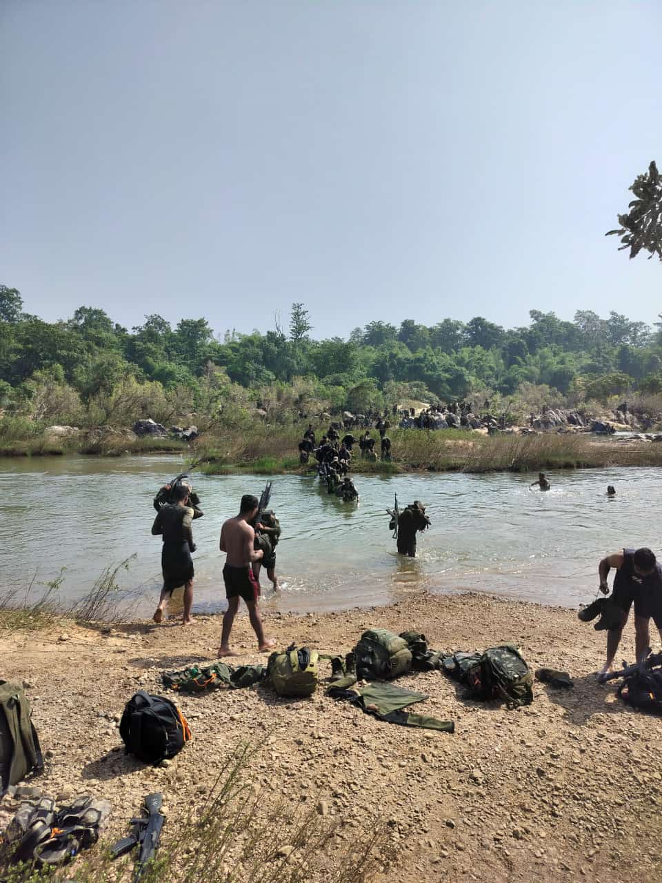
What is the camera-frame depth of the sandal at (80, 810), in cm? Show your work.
Edges: (55, 815), (109, 814)
Real span across the view ≈ 31.4 cm
Span in the image = √((109 - 55)² + (815 - 814)²) = 54 px
Focal length ≈ 560 px
Depth = focal length × real span / span in the image = 560 × 31.4 / 54 = 325.6 cm
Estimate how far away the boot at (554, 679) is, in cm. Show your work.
Edges: (534, 674), (573, 684)
Real span across the view ≈ 37.9 cm
Span in the image = √((573 - 534)² + (684 - 674)²) = 40 px
Depth = focal length × real span / span in the image = 560 × 37.9 / 40 = 530.6 cm
